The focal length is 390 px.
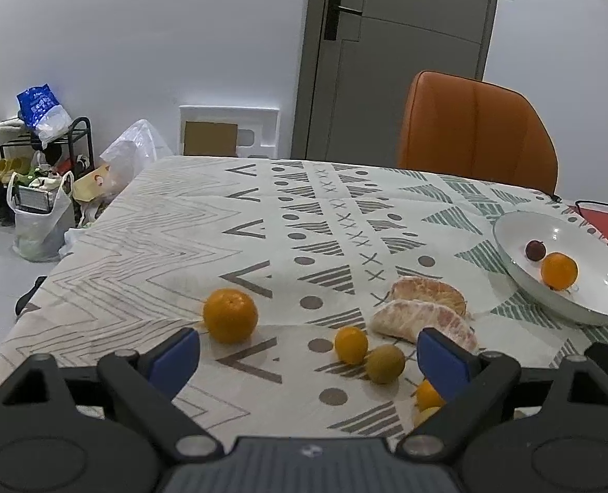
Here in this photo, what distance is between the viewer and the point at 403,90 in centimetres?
168.5

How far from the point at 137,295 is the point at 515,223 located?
0.422m

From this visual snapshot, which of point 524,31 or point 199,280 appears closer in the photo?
point 199,280

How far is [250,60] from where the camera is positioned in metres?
1.580

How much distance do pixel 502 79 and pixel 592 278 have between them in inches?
58.75

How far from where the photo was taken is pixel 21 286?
4.218 ft

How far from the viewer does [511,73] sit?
1432 mm

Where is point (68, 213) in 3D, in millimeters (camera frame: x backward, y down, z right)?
(-1492, -143, -1049)

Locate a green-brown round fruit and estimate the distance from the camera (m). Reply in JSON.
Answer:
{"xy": [385, 363], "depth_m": 0.247}

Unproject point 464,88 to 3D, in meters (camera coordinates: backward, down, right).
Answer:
(-0.842, -0.390, 0.397)

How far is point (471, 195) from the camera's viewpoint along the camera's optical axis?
55.7 centimetres

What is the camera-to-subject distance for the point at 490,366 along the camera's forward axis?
3.55 inches

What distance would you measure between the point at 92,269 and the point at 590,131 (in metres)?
1.418

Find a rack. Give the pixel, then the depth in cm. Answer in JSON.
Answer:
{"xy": [90, 139], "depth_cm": 164.7}

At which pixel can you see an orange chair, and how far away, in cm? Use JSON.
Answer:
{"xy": [475, 134], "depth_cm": 87.0}

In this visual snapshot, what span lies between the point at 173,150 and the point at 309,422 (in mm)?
1728

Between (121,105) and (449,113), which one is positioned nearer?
(449,113)

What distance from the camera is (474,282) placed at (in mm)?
362

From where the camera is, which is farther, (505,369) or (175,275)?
(175,275)

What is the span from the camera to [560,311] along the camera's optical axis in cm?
30.5
